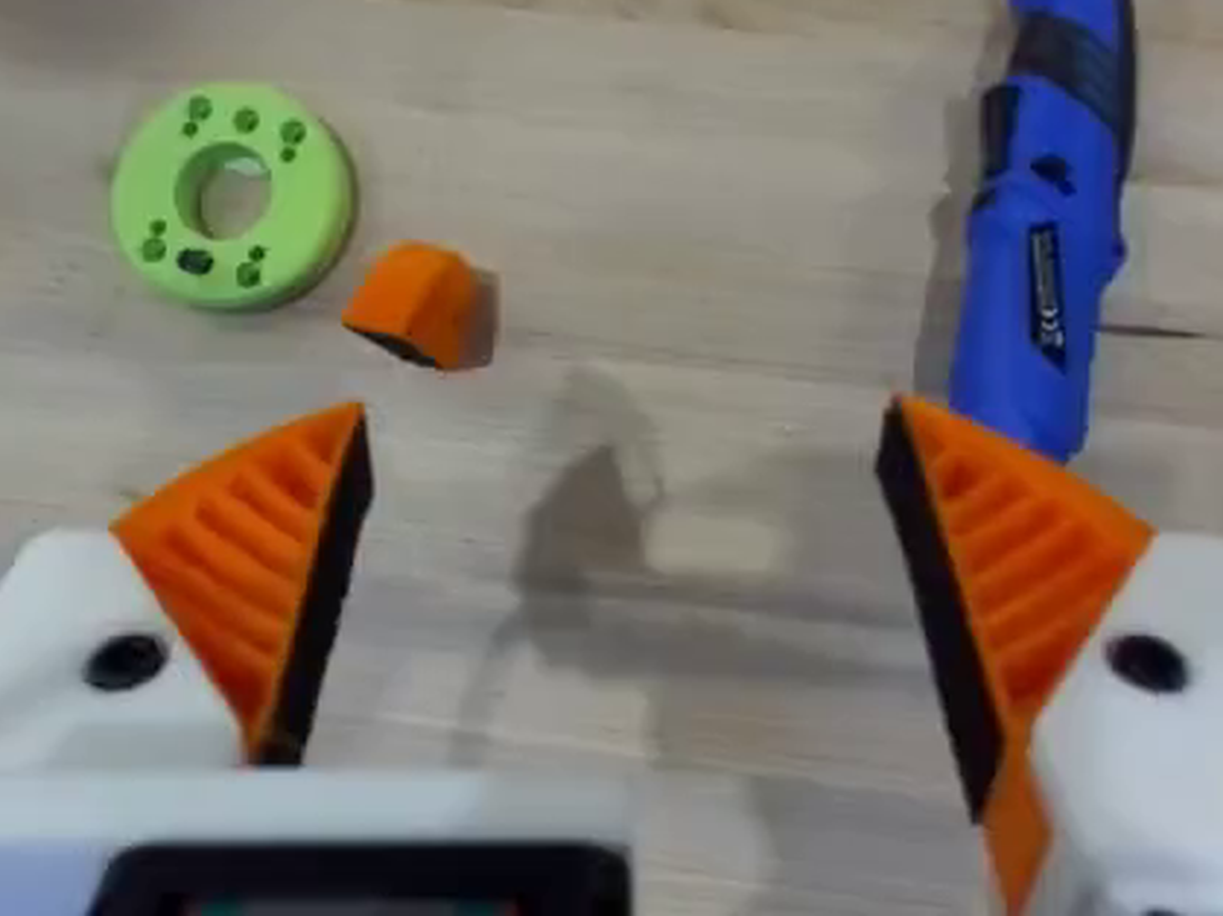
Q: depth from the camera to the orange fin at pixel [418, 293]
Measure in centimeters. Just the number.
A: 34.1
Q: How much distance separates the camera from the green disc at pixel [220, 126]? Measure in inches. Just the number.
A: 16.1
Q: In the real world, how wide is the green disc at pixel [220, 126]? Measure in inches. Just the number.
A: 3.6
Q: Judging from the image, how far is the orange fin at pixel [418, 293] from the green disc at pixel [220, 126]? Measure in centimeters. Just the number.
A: 13.0
